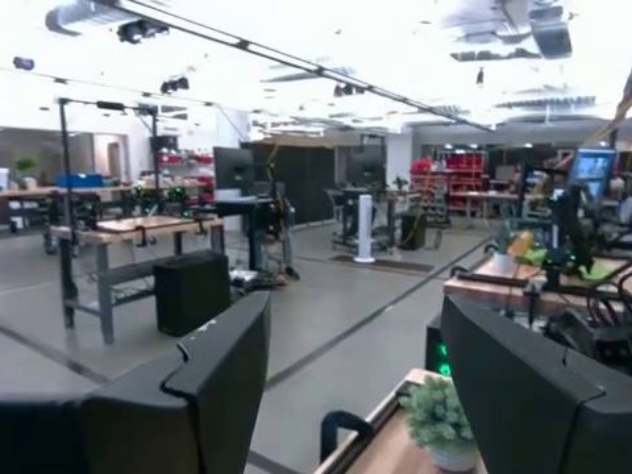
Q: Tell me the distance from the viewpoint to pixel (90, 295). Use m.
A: approximately 3.961 m
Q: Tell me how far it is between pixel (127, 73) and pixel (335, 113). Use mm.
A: approximately 2787 mm
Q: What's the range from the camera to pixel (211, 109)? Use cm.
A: approximately 579.7 cm
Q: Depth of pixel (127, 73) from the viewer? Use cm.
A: approximately 555.3 cm
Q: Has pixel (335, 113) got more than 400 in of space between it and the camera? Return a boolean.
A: false
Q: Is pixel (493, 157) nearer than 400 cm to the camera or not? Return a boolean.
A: false
